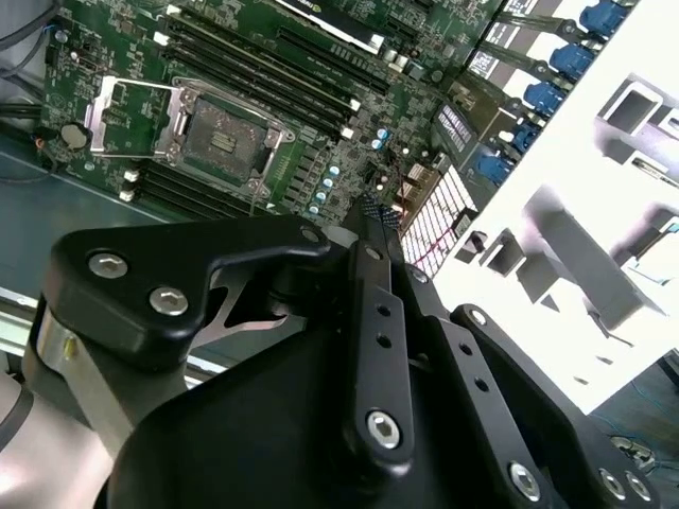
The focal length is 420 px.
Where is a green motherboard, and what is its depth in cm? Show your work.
Position in the image: (196, 108)
Edges: (42, 111), (436, 111)
Apparent span = 436 - 42 = 394 px
Real span ≈ 31.8 cm
Depth = focal length * real span / apparent span = 420 * 31.8 / 394 = 33.9 cm
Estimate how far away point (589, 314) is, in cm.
44.5
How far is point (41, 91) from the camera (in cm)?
34.5
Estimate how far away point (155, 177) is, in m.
0.362
